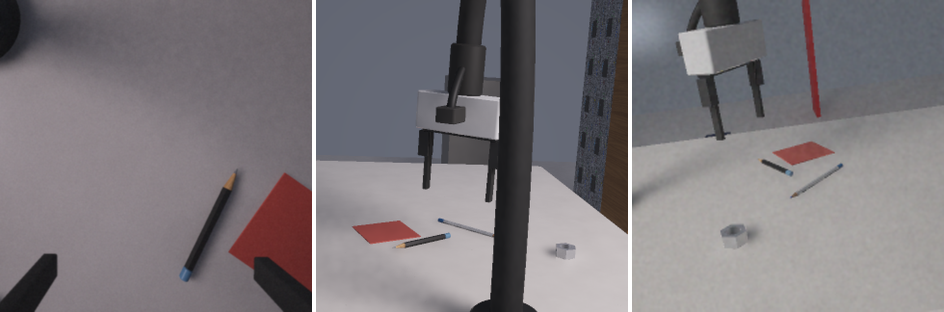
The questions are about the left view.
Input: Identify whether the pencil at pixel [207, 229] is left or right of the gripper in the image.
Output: right
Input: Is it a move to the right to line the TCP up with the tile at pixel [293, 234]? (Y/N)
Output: Y
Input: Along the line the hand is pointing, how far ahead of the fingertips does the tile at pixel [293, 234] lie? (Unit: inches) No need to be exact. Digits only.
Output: 4
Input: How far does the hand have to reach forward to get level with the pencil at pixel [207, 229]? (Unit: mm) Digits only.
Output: 94
